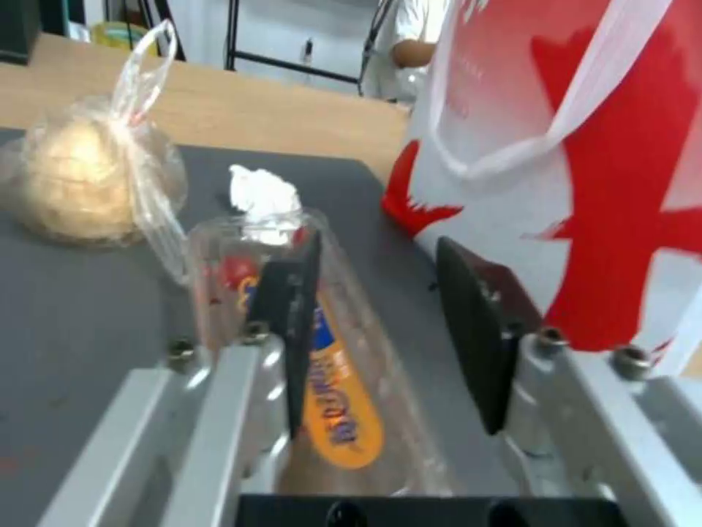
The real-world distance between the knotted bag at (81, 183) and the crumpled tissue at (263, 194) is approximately 130 mm.
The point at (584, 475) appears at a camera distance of 66 mm.
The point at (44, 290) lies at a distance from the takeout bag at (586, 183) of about 343 mm.
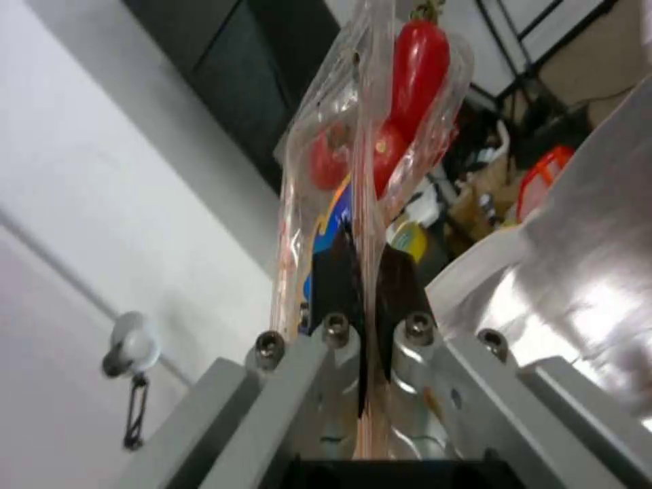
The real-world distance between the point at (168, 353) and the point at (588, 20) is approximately 2998 mm.
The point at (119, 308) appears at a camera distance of 1055 mm.
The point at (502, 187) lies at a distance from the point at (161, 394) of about 1621 mm.
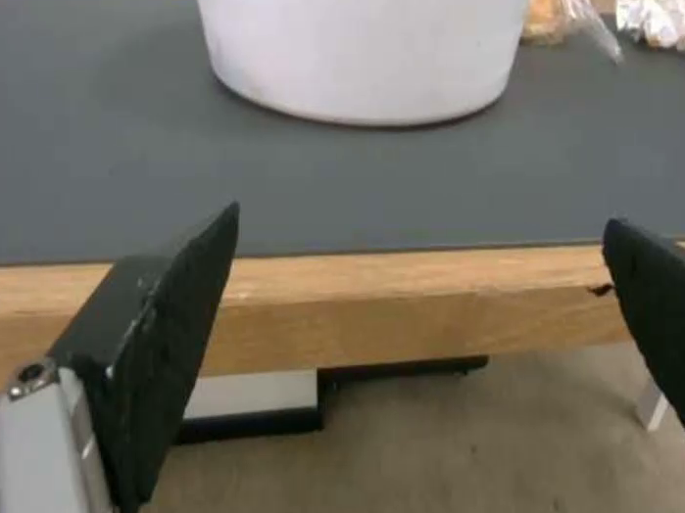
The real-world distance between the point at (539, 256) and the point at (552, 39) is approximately 271 mm.
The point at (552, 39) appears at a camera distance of 377 mm.
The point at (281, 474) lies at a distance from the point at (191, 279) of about 1002 mm.
